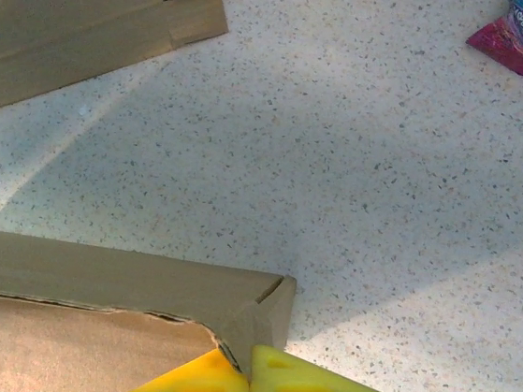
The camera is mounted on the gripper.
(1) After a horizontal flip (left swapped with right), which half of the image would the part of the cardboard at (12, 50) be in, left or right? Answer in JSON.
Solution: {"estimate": "right"}
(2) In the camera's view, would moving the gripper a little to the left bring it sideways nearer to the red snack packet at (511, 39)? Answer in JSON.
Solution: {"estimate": "no"}
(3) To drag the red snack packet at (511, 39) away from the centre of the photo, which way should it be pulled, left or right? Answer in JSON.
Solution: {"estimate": "right"}
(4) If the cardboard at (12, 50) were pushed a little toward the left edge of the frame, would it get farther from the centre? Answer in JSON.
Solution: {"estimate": "yes"}
